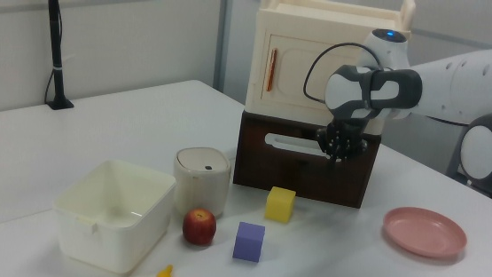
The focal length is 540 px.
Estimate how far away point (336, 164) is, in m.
1.313
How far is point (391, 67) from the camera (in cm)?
103.0
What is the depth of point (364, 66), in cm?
108.0
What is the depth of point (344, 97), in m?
0.994
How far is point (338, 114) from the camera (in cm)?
103.4
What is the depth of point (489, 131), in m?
0.666
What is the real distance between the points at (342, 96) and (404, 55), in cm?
16.3
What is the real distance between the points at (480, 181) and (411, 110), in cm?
21.9
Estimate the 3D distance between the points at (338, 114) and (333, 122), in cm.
19.5
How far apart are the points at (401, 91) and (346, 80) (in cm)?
14.9
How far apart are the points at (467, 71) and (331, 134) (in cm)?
48.6
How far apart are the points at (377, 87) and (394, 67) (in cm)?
15.0
